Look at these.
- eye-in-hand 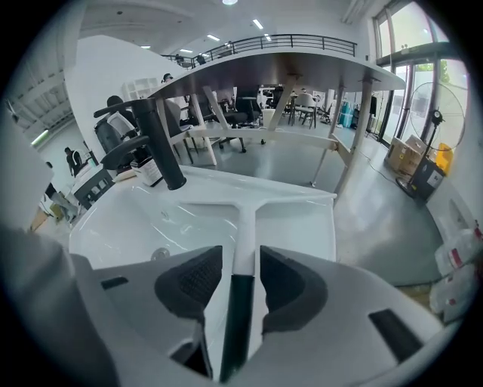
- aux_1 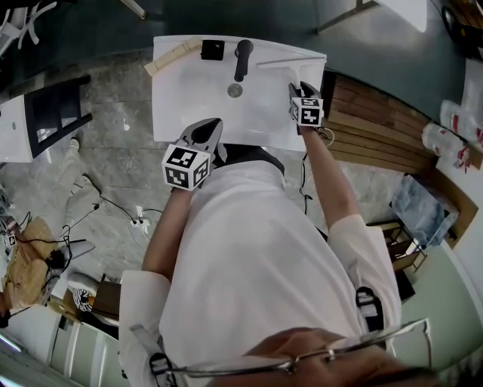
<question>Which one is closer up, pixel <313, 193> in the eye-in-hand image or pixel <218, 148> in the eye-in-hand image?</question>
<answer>pixel <313, 193> in the eye-in-hand image</answer>
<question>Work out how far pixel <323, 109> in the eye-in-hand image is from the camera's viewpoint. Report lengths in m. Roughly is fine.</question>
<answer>3.1 m</answer>
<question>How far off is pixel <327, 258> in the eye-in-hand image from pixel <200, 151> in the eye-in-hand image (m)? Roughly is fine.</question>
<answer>1.8 m</answer>
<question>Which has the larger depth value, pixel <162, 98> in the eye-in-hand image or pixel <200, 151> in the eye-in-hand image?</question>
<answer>pixel <200, 151> in the eye-in-hand image</answer>
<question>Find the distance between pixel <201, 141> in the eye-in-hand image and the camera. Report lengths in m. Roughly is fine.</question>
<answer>1.7 m</answer>
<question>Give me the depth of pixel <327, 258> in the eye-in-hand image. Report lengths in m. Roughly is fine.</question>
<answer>0.1 m</answer>
